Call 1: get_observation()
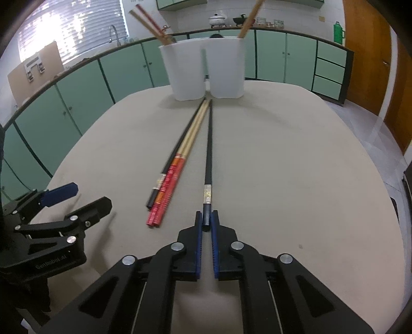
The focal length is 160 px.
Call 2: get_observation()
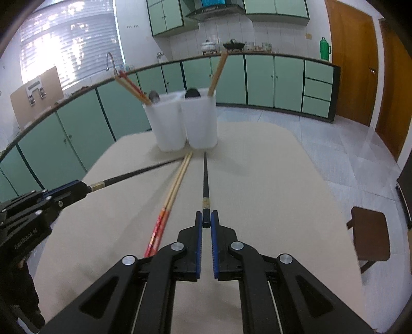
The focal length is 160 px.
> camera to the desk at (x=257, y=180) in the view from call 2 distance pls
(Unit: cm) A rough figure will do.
26 cm.
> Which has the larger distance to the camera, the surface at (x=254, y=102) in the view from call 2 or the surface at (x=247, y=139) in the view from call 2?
The surface at (x=254, y=102) in the view from call 2.
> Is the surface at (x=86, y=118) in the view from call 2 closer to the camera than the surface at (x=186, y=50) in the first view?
No.
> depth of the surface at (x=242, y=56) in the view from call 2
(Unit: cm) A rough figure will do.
149 cm.
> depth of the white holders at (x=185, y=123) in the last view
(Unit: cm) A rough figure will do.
31 cm.
